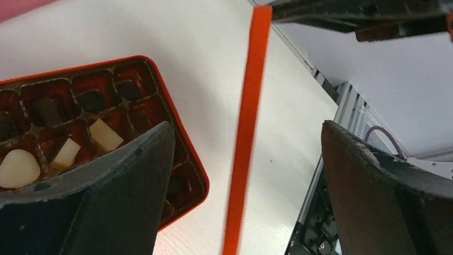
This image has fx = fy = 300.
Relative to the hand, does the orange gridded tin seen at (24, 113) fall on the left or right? Left
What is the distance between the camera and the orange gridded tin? 27.0 centimeters
